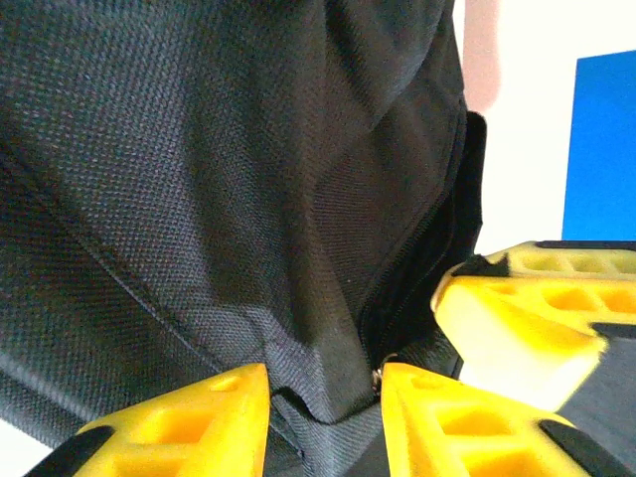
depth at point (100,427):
0.06 m
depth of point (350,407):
0.11 m
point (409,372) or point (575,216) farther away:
point (575,216)
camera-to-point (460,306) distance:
0.11 m
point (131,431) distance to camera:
0.06 m
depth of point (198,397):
0.07 m
